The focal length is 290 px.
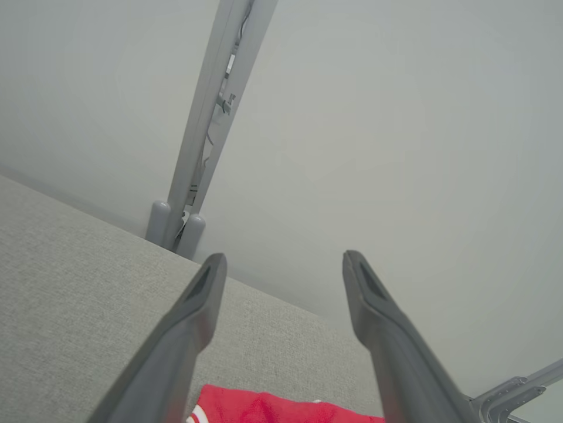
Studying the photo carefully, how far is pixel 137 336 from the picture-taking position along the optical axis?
0.24m

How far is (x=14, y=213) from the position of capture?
0.863 ft

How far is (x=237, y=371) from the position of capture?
0.858 feet

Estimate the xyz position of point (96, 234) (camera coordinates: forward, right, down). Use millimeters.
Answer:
(293, -191, 24)

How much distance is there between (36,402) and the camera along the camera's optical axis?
7.07 inches

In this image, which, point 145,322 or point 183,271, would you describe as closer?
point 145,322

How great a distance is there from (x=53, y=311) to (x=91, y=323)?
1.16 inches

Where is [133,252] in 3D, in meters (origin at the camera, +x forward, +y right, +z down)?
(0.299, -0.155, 0.043)

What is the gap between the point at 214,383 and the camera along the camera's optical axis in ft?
0.80

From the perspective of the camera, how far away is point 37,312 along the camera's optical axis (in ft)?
0.71

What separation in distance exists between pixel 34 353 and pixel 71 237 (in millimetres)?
113

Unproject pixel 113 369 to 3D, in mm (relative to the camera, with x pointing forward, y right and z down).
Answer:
(216, -128, 120)

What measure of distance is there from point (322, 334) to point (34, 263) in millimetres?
296

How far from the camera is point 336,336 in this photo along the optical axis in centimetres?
34.8

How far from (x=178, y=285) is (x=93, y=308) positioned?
78mm

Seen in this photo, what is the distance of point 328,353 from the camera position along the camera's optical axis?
1.054ft

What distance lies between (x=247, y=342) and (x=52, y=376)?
15.9cm

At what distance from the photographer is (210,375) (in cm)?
24.7

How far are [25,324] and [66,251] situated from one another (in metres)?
0.07
